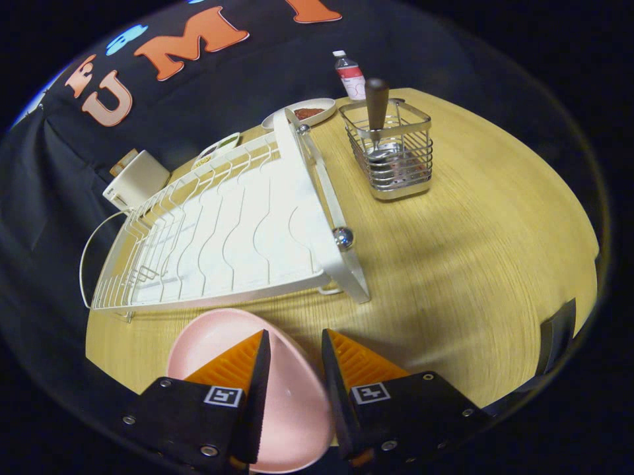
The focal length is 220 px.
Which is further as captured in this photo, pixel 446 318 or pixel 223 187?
pixel 223 187

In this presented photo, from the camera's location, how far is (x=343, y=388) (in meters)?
0.07

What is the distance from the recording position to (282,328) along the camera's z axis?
0.16 meters

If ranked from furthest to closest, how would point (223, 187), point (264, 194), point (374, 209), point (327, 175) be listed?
point (223, 187) → point (264, 194) → point (327, 175) → point (374, 209)

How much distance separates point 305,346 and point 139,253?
15.22 inches

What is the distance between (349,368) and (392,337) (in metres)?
0.06

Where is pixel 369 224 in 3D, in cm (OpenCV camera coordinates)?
(4.9, -1.4, 19.8)

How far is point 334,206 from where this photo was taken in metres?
0.21

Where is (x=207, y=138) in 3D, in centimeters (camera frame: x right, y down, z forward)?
(-36.9, -40.5, 61.1)

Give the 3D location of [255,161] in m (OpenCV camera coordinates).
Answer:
(-0.103, -0.155, 0.346)

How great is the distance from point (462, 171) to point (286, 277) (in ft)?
0.78

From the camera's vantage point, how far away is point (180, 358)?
148 mm

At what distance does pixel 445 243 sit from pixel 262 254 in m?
0.17

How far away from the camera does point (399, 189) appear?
0.631ft

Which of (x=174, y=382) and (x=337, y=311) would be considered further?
(x=337, y=311)

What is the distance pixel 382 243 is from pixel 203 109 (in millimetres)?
711

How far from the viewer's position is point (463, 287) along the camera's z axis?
0.13 meters

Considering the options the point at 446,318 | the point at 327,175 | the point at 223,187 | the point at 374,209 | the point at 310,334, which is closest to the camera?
the point at 446,318

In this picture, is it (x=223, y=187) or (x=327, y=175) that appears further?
(x=223, y=187)

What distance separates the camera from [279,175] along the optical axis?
29.2cm

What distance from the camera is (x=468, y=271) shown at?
0.455 ft

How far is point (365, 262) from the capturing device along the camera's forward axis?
17.6 centimetres

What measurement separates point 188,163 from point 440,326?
0.74 m
